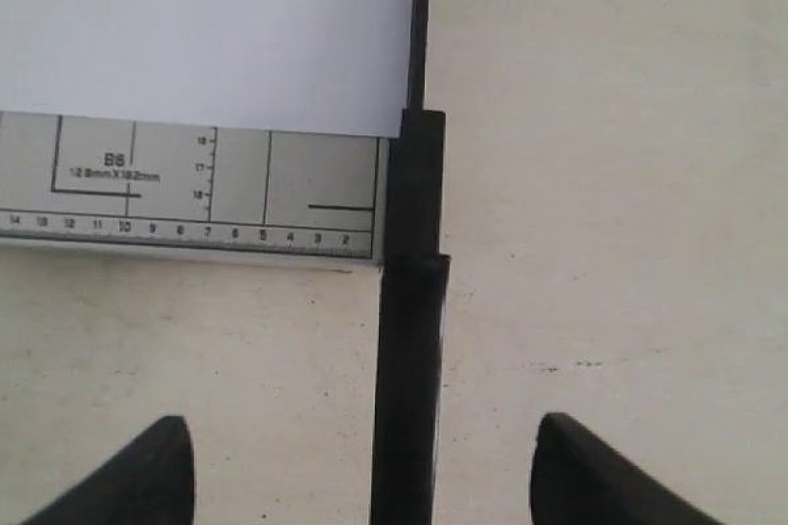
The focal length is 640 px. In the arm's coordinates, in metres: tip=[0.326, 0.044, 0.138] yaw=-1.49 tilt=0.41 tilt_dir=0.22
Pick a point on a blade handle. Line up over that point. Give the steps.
Blade handle: at (408, 435)
Spot straight below the gripper: (372, 410)
Gap right in the picture: about 0.011 m
Gap up in the picture: about -0.006 m
Picture right, in the arm's axes = (cos(yaw), sin(yaw)) = (cos(-1.49), sin(-1.49)) = (0.081, -0.997)
Picture up, in the arm's axes = (-sin(yaw), cos(yaw)) = (0.997, 0.081)
Move = gap right * picture right + gap up * picture up = 0.011 * (0.081, -0.997) + (-0.006) * (0.997, 0.081) = (-0.005, -0.011) m
New position = tip + move = (0.326, 0.044) + (-0.005, -0.011) = (0.321, 0.033) m
Length of the move = sqrt((-0.005)^2 + (-0.011)^2) = 0.012 m
Lined up already (within 0.02 m)? 0.012 < 0.02, so yes
